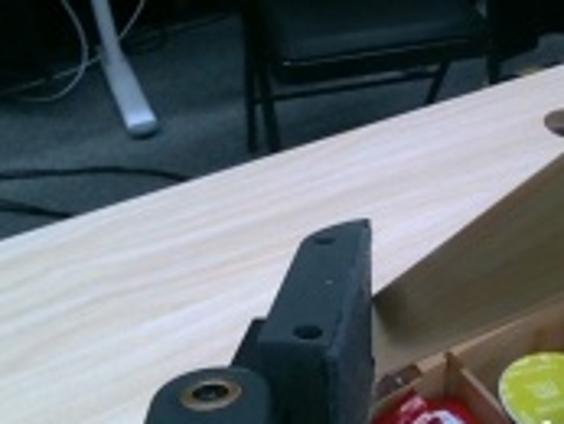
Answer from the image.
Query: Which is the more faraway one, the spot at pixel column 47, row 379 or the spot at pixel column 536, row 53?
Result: the spot at pixel column 536, row 53
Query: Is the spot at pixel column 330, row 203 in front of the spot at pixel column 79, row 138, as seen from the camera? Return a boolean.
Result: true
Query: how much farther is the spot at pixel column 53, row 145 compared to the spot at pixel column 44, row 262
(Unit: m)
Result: 1.409 metres
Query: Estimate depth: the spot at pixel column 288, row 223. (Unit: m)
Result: 0.471 metres
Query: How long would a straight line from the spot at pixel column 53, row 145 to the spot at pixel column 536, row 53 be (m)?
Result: 1.272 metres
